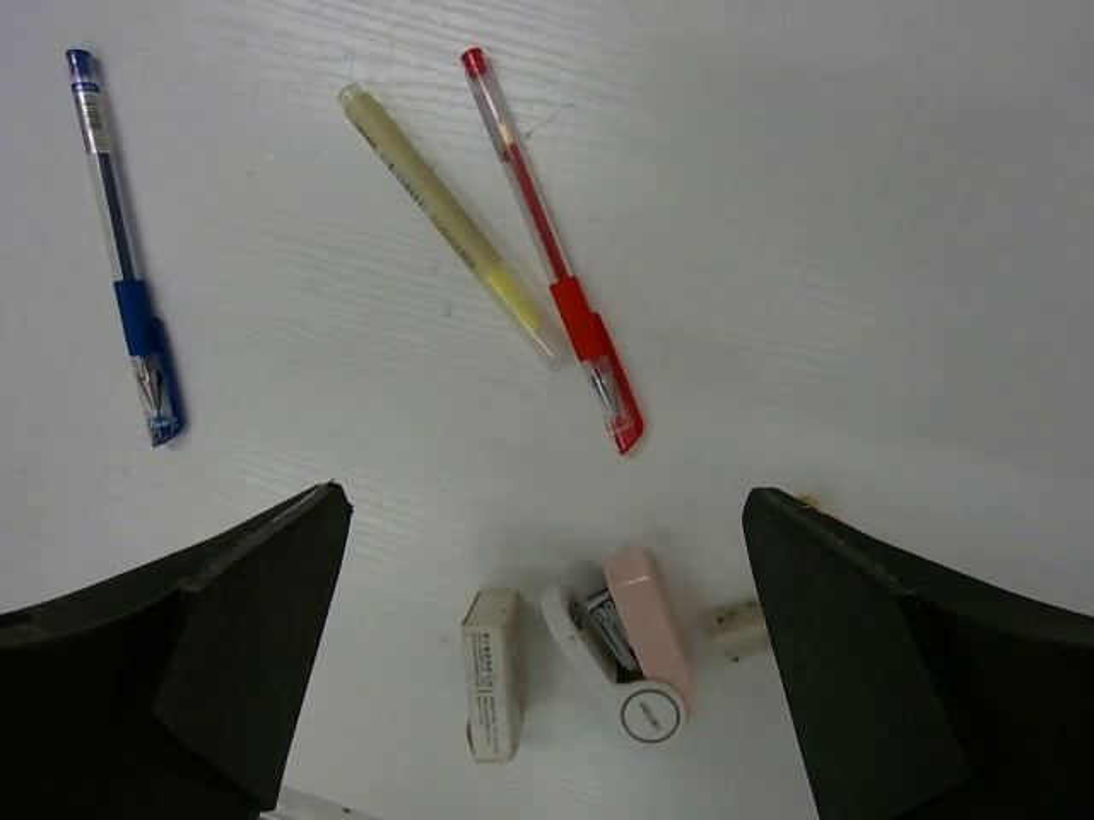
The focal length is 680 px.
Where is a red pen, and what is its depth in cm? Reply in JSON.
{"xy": [587, 332], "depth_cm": 23.6}
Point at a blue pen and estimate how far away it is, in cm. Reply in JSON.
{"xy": [142, 328], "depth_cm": 25.5}
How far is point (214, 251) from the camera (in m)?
0.254
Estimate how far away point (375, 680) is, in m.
0.276
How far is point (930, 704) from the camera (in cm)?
7.7
